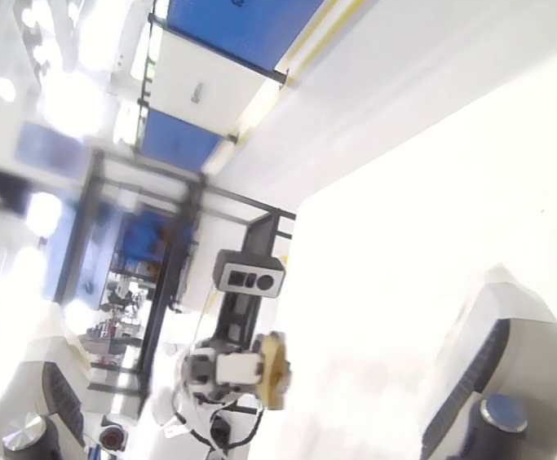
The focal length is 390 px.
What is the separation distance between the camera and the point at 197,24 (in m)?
3.394

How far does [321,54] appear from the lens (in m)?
3.048

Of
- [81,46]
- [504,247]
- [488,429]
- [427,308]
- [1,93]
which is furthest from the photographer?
[81,46]

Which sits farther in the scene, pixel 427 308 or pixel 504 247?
pixel 427 308

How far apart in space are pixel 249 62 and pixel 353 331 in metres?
3.540

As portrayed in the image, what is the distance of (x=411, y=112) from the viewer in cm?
173.8

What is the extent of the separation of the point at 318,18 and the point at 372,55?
1.160 metres

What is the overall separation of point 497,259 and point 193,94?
427.3 cm

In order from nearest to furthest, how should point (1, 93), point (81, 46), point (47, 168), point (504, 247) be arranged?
1. point (504, 247)
2. point (47, 168)
3. point (1, 93)
4. point (81, 46)

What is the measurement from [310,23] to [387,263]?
10.580ft

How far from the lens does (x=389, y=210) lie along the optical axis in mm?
533

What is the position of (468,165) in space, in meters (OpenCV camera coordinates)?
(0.197, -0.066, 0.423)

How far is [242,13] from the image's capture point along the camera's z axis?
10.462 ft

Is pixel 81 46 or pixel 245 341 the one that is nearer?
pixel 245 341

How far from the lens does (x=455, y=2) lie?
1.689 meters

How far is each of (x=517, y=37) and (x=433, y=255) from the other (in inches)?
48.60

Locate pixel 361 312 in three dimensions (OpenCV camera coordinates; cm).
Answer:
(11.0, 11.0, 51.6)

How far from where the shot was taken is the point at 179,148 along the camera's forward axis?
5.047m

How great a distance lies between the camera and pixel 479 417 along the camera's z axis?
0.222 feet

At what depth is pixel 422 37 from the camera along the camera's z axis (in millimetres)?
1840

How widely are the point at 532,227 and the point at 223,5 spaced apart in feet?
10.889

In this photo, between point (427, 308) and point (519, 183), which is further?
point (427, 308)

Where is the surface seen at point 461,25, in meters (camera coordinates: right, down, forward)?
(0.696, -0.774, 1.597)
